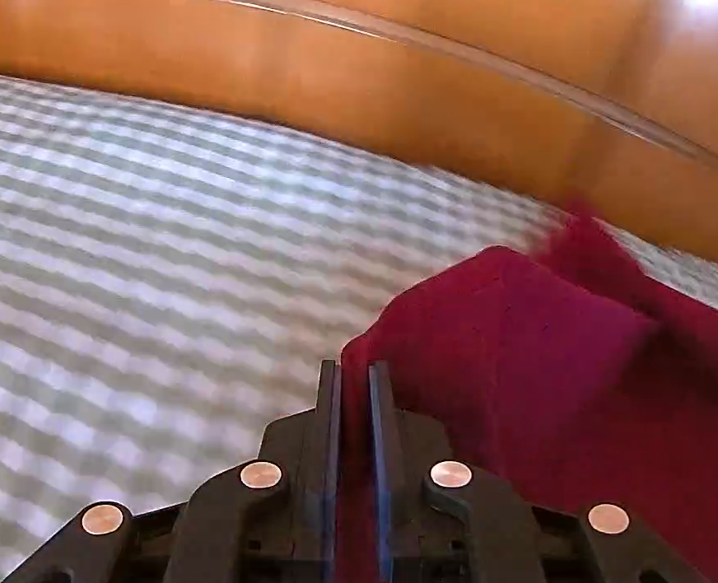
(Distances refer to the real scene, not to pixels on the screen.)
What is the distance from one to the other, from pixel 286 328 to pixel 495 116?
0.403 metres

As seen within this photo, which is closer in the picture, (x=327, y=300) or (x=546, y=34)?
(x=327, y=300)

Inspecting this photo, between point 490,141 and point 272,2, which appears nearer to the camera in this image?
point 272,2

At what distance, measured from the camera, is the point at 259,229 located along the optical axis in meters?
0.366

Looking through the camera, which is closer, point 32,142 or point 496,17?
point 32,142

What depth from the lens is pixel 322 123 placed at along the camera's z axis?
1.913 ft

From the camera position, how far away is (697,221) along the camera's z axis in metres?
0.629

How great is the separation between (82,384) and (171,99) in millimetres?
446

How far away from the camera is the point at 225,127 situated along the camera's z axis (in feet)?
1.460

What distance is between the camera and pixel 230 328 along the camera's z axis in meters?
0.294

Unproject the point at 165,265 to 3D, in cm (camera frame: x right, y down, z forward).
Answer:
(-12.8, -1.6, 31.5)

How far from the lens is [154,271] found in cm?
30.9

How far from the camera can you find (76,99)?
41.5cm

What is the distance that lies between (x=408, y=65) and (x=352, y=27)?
0.078m

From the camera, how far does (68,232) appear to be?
12.13 inches

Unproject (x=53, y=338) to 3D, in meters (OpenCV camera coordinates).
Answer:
(-0.172, 0.029, 0.248)

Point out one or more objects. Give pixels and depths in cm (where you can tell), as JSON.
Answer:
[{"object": "red cloth", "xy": [584, 412]}, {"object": "wooden headboard", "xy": [356, 46], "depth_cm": 52.1}, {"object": "checked bed", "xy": [43, 278], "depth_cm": 27.3}]

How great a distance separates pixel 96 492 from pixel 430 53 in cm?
52.5
